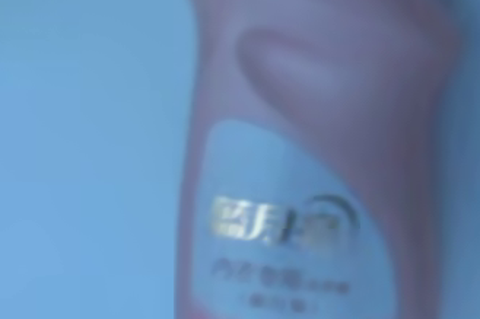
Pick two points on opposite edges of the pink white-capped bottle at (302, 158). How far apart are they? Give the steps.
True size ≈ 5.0 cm
Edge pixels: (187, 154), (432, 163)
Apparent size = √((432 - 187)² + (163 - 154)²) = 245 px
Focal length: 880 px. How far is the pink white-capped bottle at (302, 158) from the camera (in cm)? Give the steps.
Distance from the camera = focal length × true size / apparent size = 880 × 5.0 / 245 = 18.0 cm
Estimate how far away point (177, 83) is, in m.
0.197
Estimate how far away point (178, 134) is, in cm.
20.0
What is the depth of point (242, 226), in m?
0.173
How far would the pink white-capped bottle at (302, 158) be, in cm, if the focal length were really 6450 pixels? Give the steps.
Distance from the camera = focal length × true size / apparent size = 6450 × 5.0 / 245 = 131.6 cm
